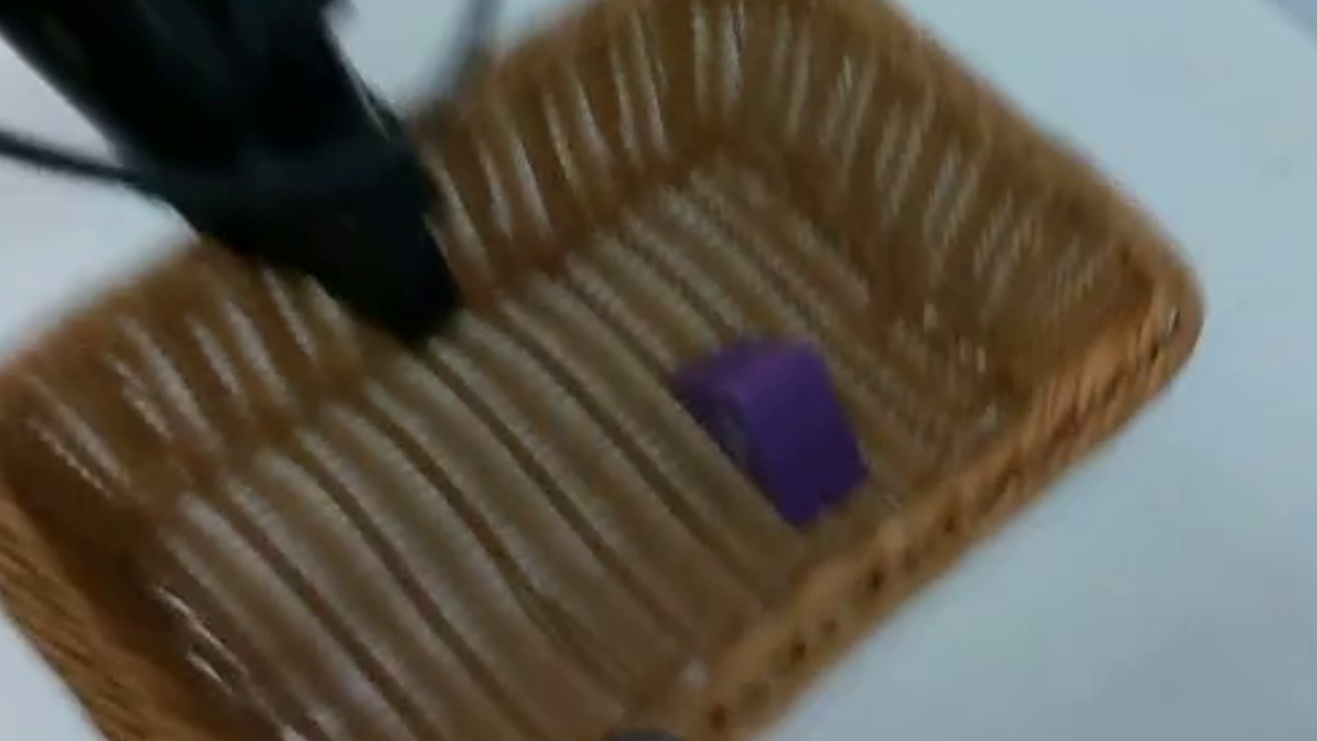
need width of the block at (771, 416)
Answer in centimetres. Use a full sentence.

To grasp the block at (771, 416), the gripper must open about 4.6 centimetres.

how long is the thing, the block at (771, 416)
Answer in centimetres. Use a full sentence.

From one end to the other, the block at (771, 416) is roughly 6.9 centimetres.

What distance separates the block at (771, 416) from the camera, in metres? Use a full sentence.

The block at (771, 416) has a depth from the camera of 0.552 metres.

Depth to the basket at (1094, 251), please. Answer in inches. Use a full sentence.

The basket at (1094, 251) has a depth from the camera of 20.4 inches.

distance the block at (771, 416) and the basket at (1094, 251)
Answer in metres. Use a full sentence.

The 3D distance between the block at (771, 416) and the basket at (1094, 251) comes to 0.117 metres.

